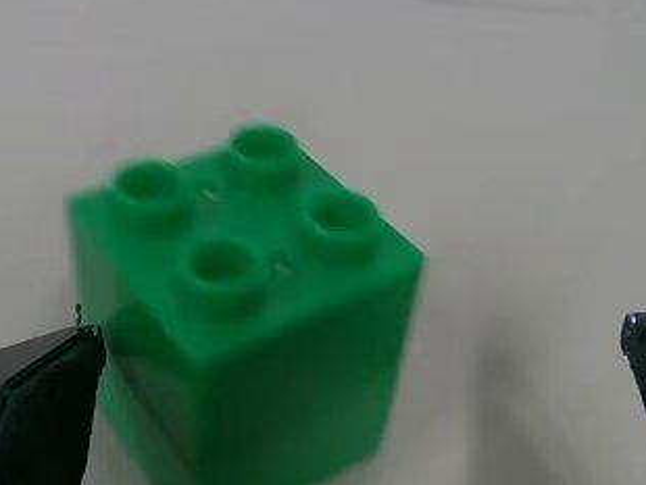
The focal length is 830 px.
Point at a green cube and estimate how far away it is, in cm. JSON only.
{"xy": [246, 284], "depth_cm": 8.1}
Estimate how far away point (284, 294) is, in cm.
8.6
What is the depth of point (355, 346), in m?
0.094
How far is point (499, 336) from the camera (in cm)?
12.8
